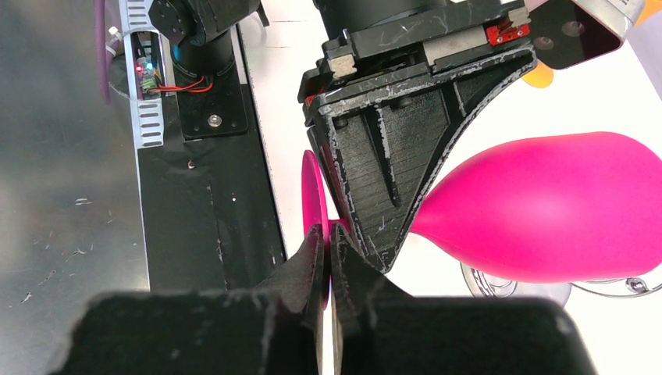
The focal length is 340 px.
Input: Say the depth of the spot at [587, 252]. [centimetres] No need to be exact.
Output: 15 cm
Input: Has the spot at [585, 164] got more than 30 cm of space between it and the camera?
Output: no
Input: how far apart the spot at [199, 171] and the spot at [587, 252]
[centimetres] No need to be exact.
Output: 33 cm
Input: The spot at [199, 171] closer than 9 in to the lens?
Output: no
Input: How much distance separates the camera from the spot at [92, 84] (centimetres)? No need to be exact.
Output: 36 cm
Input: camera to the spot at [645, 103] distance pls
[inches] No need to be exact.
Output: 23 in
